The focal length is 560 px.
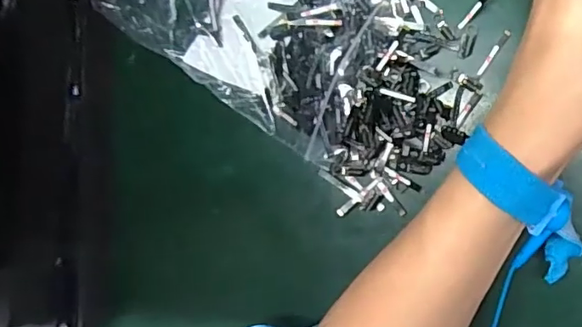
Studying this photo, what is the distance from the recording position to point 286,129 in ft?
1.000

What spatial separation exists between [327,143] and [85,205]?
0.462ft

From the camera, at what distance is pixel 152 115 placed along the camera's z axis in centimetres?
34.8

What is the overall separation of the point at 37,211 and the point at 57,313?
5.7 centimetres

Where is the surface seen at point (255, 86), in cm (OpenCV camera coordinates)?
(-1.6, -4.1, 30.7)

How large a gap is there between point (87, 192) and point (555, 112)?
0.255 metres

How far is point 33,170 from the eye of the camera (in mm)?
322

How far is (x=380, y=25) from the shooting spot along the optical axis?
274 millimetres

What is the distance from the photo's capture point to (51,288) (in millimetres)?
331

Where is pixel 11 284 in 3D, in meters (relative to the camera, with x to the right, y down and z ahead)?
(-0.131, 0.059, 0.318)

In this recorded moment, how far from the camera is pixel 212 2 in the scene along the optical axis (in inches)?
12.60

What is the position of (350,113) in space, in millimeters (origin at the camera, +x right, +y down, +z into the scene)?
(31, -25, 279)

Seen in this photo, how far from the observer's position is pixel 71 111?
1.086 ft

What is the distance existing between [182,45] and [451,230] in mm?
184

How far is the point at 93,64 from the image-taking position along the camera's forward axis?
13.26 inches

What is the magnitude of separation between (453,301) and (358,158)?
9.7cm

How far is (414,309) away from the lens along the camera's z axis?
226mm
